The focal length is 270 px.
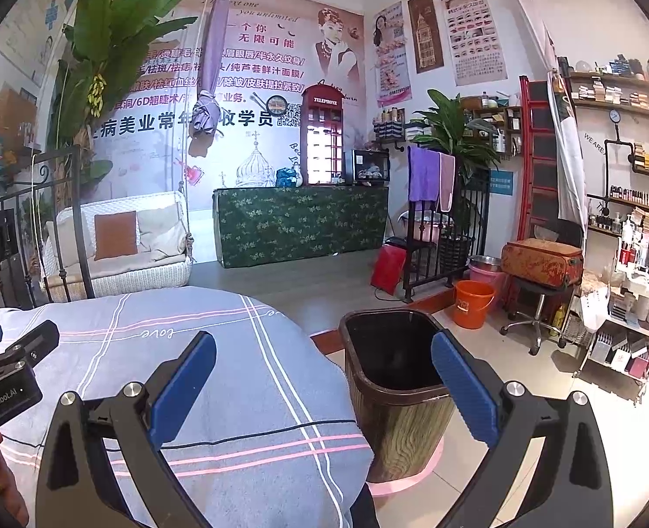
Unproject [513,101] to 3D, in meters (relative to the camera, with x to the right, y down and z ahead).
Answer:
(1.582, -1.354, 1.517)

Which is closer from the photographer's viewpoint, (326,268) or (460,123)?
(460,123)

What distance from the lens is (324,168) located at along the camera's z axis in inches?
120.61

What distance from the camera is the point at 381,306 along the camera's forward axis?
5.632 feet

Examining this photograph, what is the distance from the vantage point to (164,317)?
0.487m

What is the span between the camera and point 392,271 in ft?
6.156

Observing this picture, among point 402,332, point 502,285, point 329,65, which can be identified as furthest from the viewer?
point 329,65

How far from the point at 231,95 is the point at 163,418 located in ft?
10.318

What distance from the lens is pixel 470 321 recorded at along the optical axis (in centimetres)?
159.3

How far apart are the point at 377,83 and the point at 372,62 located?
38.1 centimetres

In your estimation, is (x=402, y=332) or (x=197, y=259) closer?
(x=402, y=332)

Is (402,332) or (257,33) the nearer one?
(402,332)

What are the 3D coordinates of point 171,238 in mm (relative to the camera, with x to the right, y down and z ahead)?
(-1009, -164, 1566)

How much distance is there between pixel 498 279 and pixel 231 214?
232.2cm

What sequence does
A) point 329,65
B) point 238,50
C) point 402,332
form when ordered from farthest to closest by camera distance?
point 329,65 → point 238,50 → point 402,332

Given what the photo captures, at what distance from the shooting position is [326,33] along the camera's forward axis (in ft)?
8.622

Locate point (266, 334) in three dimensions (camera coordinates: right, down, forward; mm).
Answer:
(-98, 120, 439)

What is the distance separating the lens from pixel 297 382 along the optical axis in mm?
312

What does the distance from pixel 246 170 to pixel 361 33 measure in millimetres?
2728

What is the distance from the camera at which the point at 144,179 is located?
2.208 meters

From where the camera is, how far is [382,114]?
2.896 m

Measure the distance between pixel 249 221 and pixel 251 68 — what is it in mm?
1817

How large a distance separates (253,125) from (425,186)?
80.95 inches
